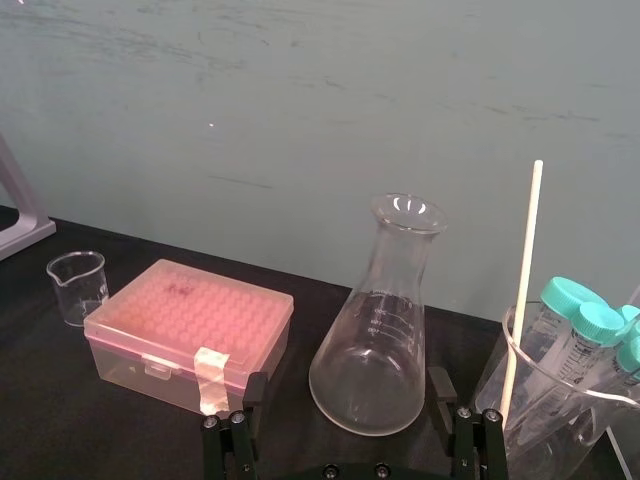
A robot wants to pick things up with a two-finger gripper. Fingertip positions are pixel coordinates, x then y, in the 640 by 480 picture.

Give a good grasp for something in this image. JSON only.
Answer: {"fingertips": [[340, 252], [451, 280]]}

